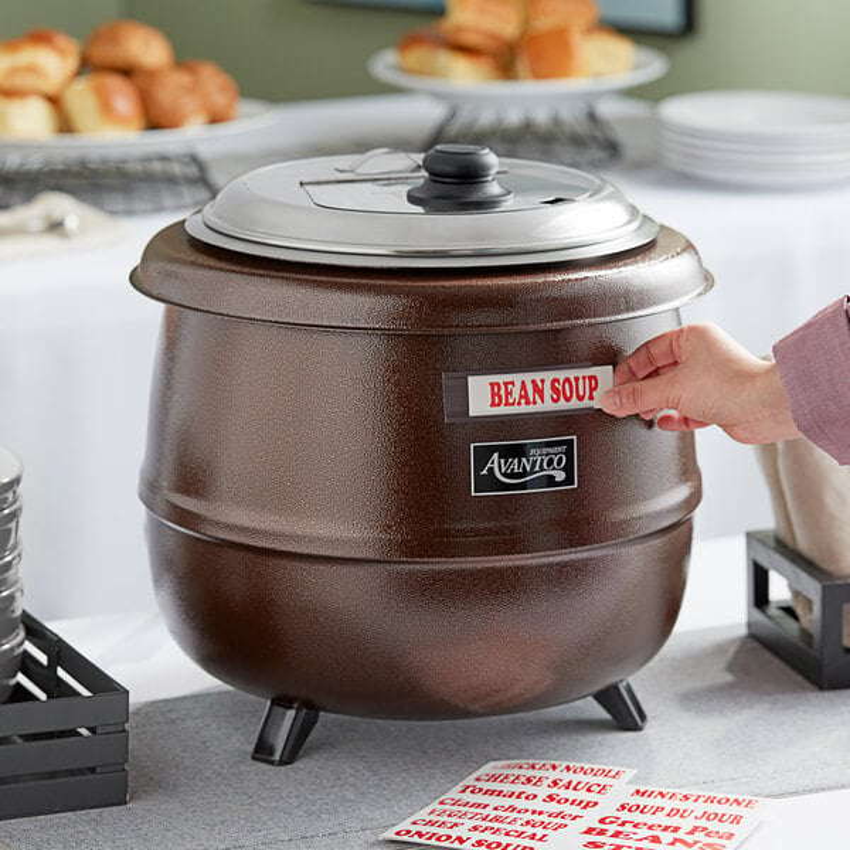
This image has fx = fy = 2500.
The white plate at (519, 88) lies at roughly 8.5 ft from the camera.
Taking its longest dimension, the metal wire rack at (533, 133) measures about 0.7 ft.
Taking its longest dimension, the stainless steel lid at (420, 213) measures about 0.9 ft.
The overall length of the white plate at (519, 88) works out to 1.0 ft.
The stainless steel lid at (420, 213) is at a depth of 4.9 ft.
